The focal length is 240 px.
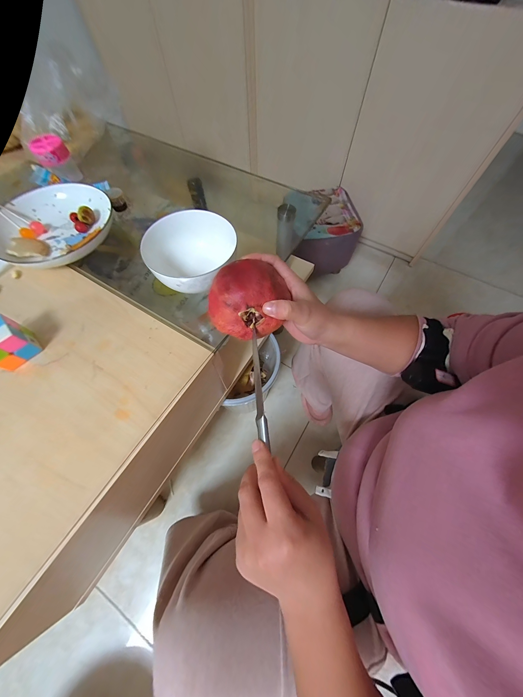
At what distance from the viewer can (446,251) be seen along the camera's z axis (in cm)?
133.0

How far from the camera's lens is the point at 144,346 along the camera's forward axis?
367mm

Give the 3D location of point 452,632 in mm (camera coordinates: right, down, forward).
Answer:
(128, 190, 159)

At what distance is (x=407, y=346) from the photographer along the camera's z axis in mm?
311

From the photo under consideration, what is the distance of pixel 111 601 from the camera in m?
0.605

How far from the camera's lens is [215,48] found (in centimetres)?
87.3

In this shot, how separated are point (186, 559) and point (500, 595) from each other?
1.403 ft

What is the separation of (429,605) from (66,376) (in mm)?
466

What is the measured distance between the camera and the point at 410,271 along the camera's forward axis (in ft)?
3.564

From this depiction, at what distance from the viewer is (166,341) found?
0.370 meters

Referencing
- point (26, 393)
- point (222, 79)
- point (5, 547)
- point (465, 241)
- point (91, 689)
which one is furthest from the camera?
point (465, 241)

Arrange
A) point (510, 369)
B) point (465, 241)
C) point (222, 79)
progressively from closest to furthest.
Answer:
point (510, 369)
point (222, 79)
point (465, 241)

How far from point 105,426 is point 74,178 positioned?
602 millimetres

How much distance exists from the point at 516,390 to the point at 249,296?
0.248 m

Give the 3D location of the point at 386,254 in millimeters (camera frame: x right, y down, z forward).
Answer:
(595, -448, 1130)

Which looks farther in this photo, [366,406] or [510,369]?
[366,406]

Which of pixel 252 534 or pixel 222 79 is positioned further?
pixel 222 79

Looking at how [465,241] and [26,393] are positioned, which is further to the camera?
[465,241]

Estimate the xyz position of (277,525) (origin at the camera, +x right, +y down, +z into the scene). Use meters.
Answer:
(0.013, 0.137, 0.183)

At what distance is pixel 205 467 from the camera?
729mm

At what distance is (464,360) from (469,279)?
1.088 m

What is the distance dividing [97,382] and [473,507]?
43.6 cm

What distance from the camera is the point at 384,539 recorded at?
0.223 meters
